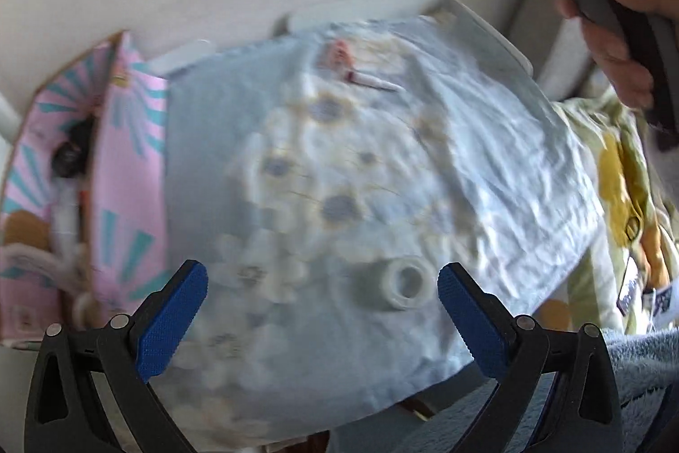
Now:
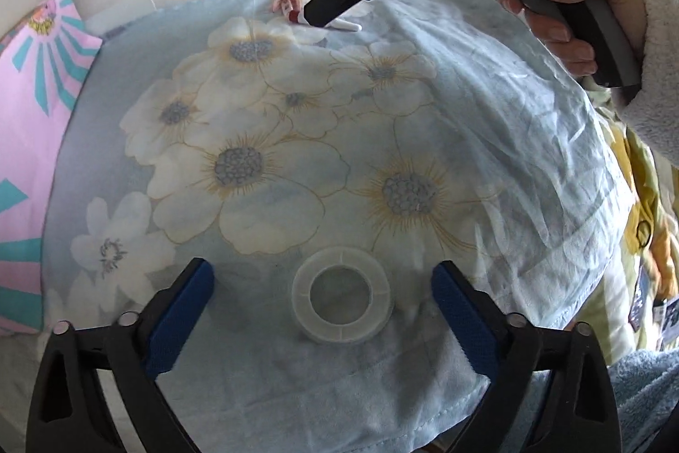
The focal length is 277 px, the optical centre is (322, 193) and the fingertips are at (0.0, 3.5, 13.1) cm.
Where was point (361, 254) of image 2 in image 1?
[418, 260]
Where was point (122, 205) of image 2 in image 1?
[252, 239]
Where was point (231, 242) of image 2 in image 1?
[342, 258]
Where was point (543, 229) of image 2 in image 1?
[523, 240]
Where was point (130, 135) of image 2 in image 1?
[242, 184]
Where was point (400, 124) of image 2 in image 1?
[435, 174]
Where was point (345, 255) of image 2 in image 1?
[409, 261]
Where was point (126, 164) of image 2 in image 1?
[245, 207]
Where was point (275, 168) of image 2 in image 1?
[364, 209]
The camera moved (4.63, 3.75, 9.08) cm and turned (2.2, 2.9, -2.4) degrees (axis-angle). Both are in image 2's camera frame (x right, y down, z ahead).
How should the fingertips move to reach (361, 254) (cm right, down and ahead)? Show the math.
Match in image 1: (418, 260)
Lens distortion: too large to triangulate
Depth by eye ~ 11.9 cm
Right of the camera = (x - centre x) * depth / focal length = (361 - 322) * 11.9 / 277 = 1.7 cm
Down from the camera = (y - centre y) * depth / focal length = (254 - 193) * 11.9 / 277 = 2.6 cm
From the fingertips = (right, down, depth) - fingertips = (1.7, 2.6, 11.9) - (0.0, 3.5, 13.1) = (1.7, -0.9, -1.2) cm
Between the fingers? maybe
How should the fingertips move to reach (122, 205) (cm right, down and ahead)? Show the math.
Match in image 1: (252, 239)
Lens distortion: too large to triangulate
Depth by eye ~ 13.3 cm
Right of the camera ~ -11.8 cm
Down from the camera ~ 0.7 cm
From the fingertips = (right, down, depth) - fingertips = (-11.8, 0.7, 13.3) - (0.0, 3.5, 13.1) = (-11.8, -2.8, 0.2) cm
Between the fingers? no
